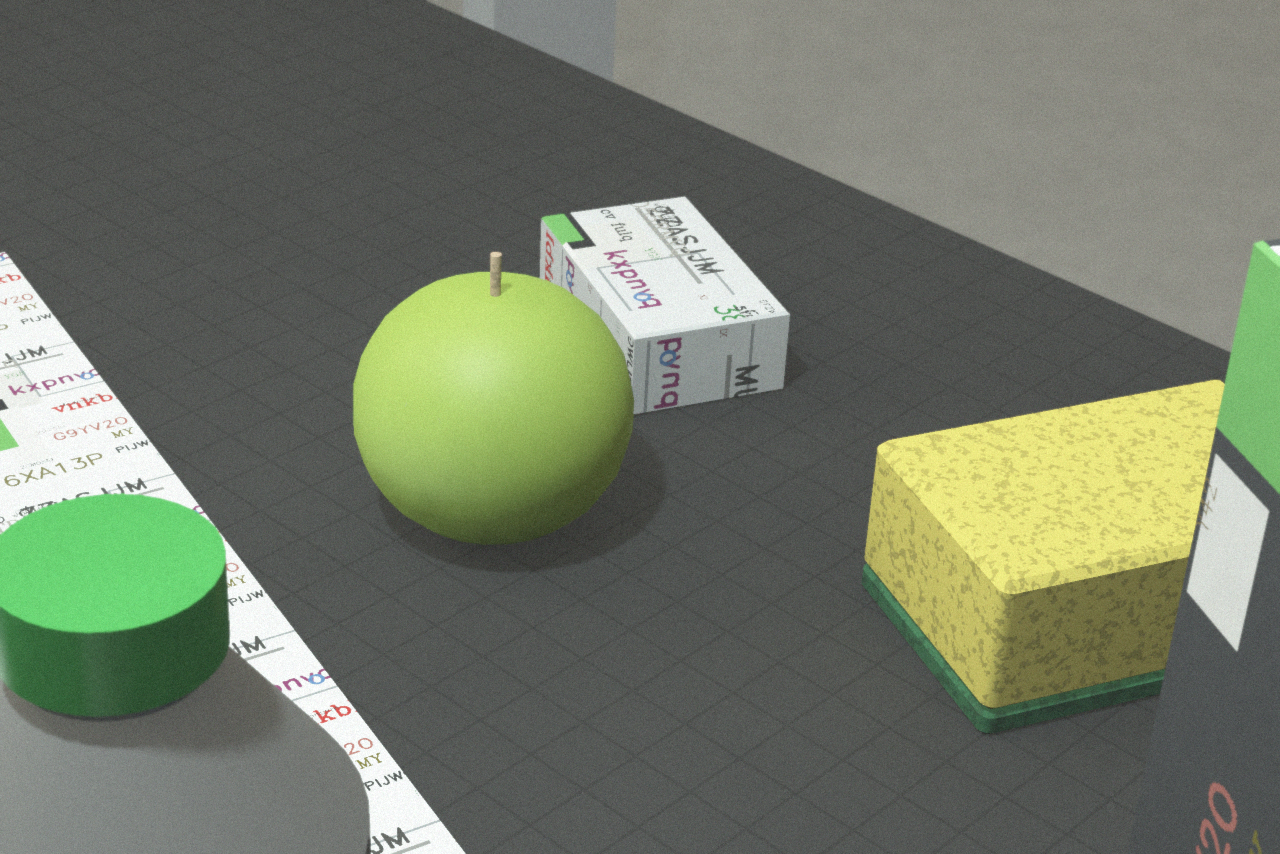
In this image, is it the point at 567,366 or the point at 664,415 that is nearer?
the point at 567,366

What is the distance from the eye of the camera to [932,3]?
114.50 inches

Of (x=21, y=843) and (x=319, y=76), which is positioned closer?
(x=21, y=843)

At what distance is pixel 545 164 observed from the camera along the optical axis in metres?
0.731

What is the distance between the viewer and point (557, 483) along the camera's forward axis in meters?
0.531

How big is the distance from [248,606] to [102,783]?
0.238 meters

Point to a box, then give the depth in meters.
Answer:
[670, 301], 0.613 meters

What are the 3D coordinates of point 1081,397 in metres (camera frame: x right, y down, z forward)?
(0.117, -0.008, 0.628)

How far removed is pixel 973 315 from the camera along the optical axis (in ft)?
2.176

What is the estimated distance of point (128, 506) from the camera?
0.310 meters

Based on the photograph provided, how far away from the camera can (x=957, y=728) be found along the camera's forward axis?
1.672 ft

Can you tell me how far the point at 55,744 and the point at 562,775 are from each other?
0.204 m

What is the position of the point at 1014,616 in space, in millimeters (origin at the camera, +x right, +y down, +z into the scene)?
(77, 39, 491)

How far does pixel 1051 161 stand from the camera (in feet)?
8.354

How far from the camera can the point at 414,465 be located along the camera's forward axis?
529mm

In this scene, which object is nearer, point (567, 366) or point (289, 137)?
point (567, 366)

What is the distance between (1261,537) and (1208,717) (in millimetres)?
34

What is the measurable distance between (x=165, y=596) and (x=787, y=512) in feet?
0.976
